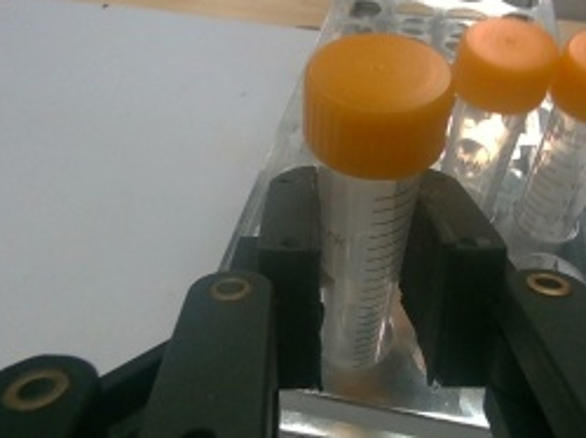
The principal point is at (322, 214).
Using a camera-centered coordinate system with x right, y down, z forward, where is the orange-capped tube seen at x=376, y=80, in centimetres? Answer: [0.7, -1.7, 6.3]
